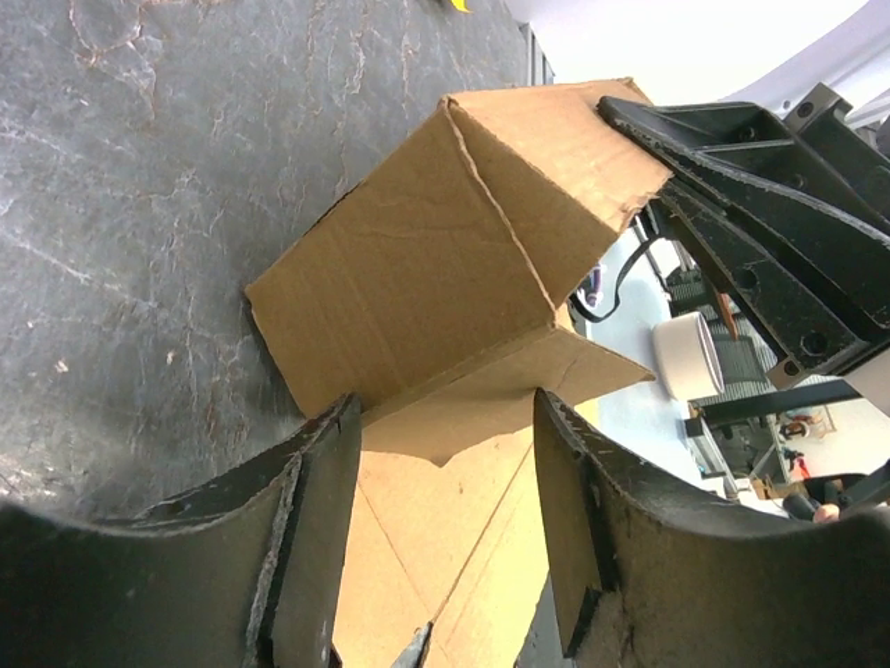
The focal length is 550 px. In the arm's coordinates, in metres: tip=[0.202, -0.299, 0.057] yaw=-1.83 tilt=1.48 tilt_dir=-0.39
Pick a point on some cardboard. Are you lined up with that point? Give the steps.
Cardboard: at (419, 299)
Where the gripper would land if lowered vertically: (445, 406)
Error right in the image ≈ -0.028 m
Error up in the image ≈ 0.015 m
Image right, in the arm's axes = (cos(yaw), sin(yaw)) = (cos(-1.83), sin(-1.83)) = (-0.256, -0.967)
Image up, in the arm's axes = (-sin(yaw), cos(yaw)) = (0.967, -0.256)
Move = error right × image right + error up × image up = -0.028 × (-0.256, -0.967) + 0.015 × (0.967, -0.256) = (0.022, 0.023) m
New position = tip + move = (0.202, -0.299) + (0.022, 0.023) = (0.224, -0.276) m
Distance to move = √(0.022² + 0.023²) = 0.032 m
Lined up (within 0.02 m)? 0.032 ≥ 0.02, so no
